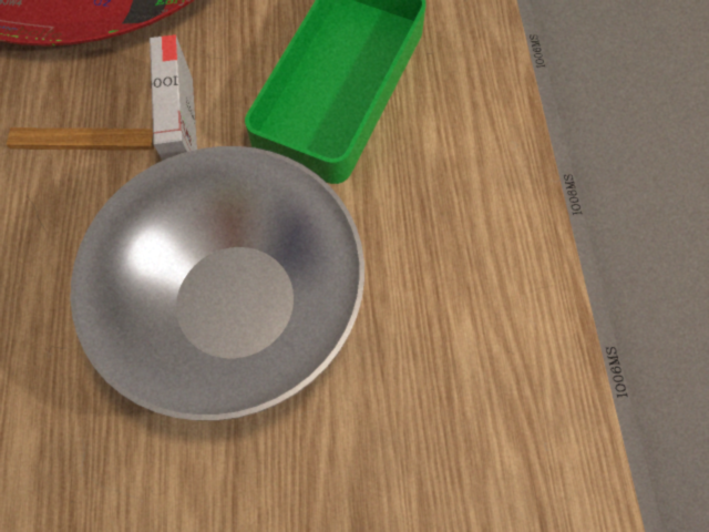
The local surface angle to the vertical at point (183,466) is 90 deg.
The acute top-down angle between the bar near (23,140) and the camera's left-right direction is 1 deg.
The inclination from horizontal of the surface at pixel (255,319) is 0 deg.
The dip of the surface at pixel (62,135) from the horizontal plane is 0 deg.
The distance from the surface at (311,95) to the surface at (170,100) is 8.6 centimetres.
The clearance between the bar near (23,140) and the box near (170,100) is 0.9 centimetres.
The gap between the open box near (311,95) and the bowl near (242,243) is 2.2 centimetres.
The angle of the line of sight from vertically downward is 22 deg.
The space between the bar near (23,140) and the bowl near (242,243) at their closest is 5.2 centimetres.
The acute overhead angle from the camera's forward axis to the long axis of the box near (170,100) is 8 deg.
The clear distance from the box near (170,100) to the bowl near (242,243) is 1.3 centimetres.
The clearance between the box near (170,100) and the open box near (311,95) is 3.1 centimetres.
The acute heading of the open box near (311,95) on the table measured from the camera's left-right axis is 66 deg.
